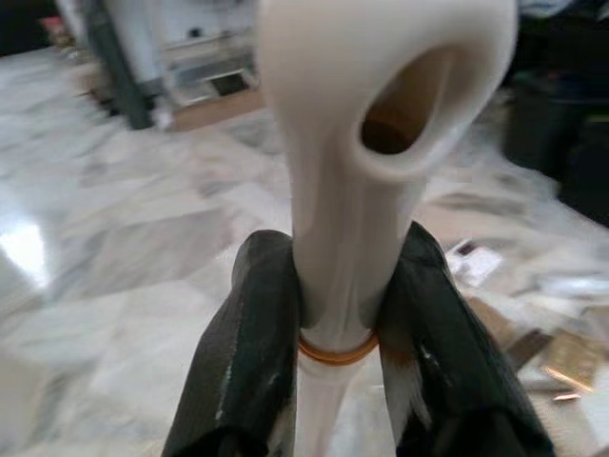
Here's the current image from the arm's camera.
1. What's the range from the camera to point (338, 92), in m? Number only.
0.068
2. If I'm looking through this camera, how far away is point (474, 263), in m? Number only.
1.018
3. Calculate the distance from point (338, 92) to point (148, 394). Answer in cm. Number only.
96.1
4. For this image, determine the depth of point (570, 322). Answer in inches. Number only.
36.1
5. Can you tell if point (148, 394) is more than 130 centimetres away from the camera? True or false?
False.
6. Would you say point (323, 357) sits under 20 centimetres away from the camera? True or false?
True.
